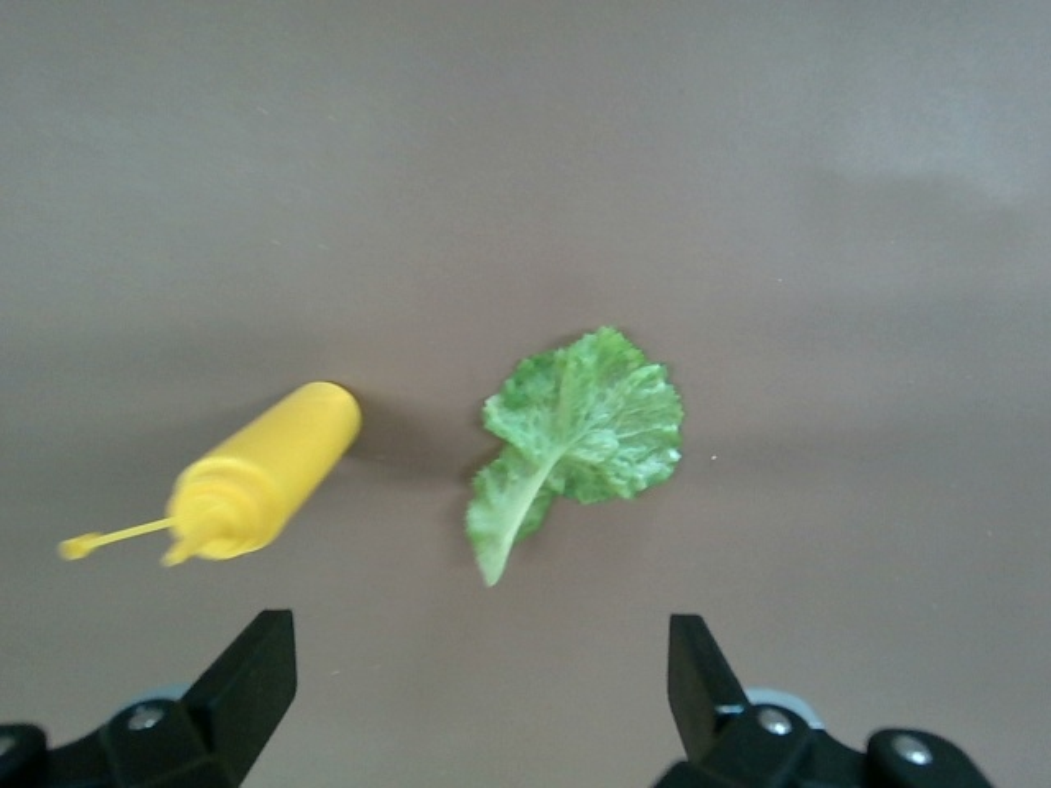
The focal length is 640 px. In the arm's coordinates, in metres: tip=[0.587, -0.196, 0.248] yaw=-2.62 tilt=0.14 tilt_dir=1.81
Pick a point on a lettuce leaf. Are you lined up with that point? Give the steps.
Lettuce leaf: at (573, 437)
Spot straight below the gripper: (523, 393)
Gap right in the picture ~ 0.031 m
Gap up in the picture ~ -0.024 m
Picture right, in the arm's axes = (cos(yaw), sin(yaw)) = (cos(-2.62), sin(-2.62)) = (-0.867, -0.498)
Picture up, in the arm's axes = (-sin(yaw), cos(yaw)) = (0.498, -0.867)
Move = gap right * picture right + gap up * picture up = 0.031 * (-0.867, -0.498) + (-0.024) * (0.498, -0.867) = (-0.039, 0.005) m
Goal = tip + move = (0.587, -0.196) + (-0.039, 0.005) = (0.548, -0.191) m
Distance to move = sqrt((-0.039)**2 + 0.005**2) = 0.039 m
Lined up (within 0.02 m)? 0.039 >= 0.02, so no
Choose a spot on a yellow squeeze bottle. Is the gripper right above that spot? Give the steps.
Yellow squeeze bottle: at (265, 473)
Spot straight below the gripper: (523, 393)
Gap right in the picture ~ -0.112 m
Gap up in the picture ~ -0.004 m
Picture right, in the arm's axes = (cos(yaw), sin(yaw)) = (cos(-2.62), sin(-2.62)) = (-0.867, -0.498)
Picture up, in the arm's axes = (-sin(yaw), cos(yaw)) = (0.498, -0.867)
Move = gap right * picture right + gap up * picture up = -0.112 * (-0.867, -0.498) + (-0.004) * (0.498, -0.867) = (0.095, 0.059) m
Goal = tip + move = (0.587, -0.196) + (0.095, 0.059) = (0.682, -0.137) m
Distance to move = sqrt(0.095**2 + 0.059**2) = 0.112 m
Lined up (within 0.02 m)? 0.112 >= 0.02, so no
